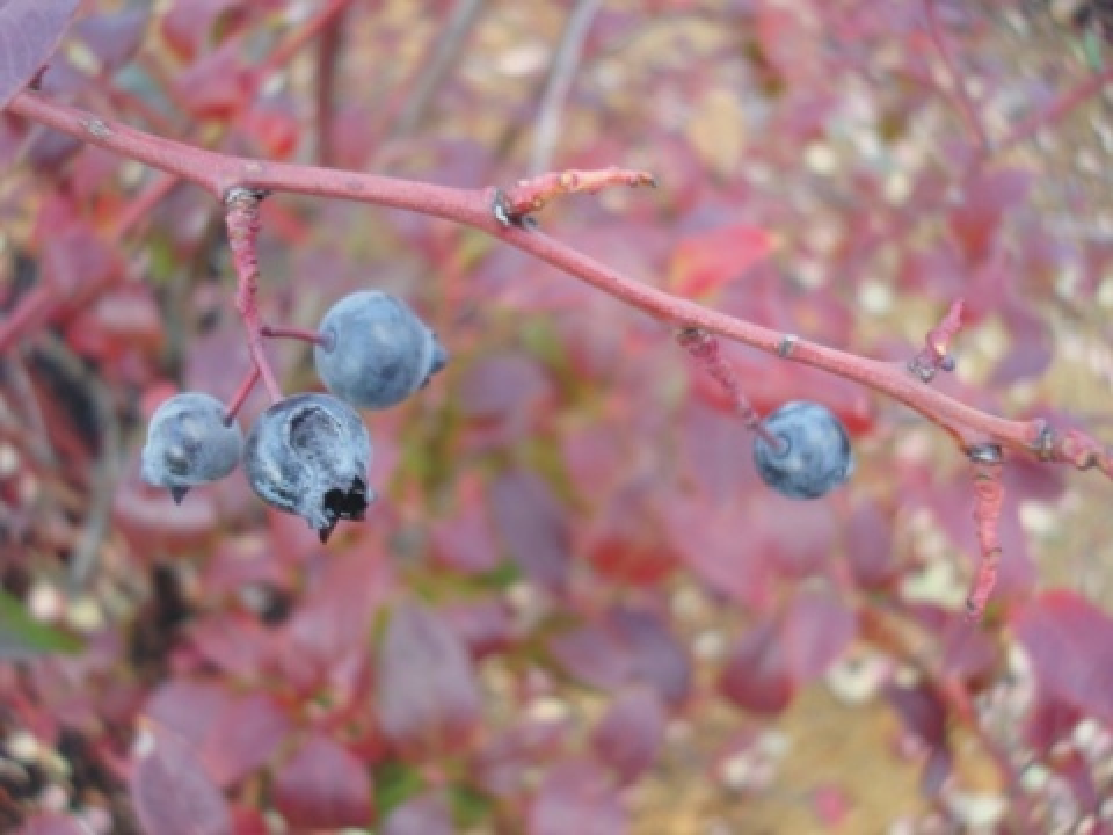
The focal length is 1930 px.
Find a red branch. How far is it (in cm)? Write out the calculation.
Location: (249, 274)
Edge pixels: (237, 189), (272, 400)
Span in pixels = √((272 - 237)² + (400 - 189)²) = 214 px
True span ≈ 1.5 cm
Depth = focal length × true span / span in pixels = 1930 × 1.5 / 214 = 13.5 cm
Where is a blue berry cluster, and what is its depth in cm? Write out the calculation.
Location: (304, 425)
Edge pixels: (172, 495), (437, 339)
Span in pixels = √((437 - 172)² + (495 - 339)²) = 308 px
True span ≈ 2.3 cm
Depth = focal length × true span / span in pixels = 1930 × 2.3 / 308 = 14.4 cm
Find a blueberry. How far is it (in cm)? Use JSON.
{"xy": [311, 460], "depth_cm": 13.6}
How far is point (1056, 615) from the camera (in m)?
0.181
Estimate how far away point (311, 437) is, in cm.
13.6
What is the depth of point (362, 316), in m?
0.148
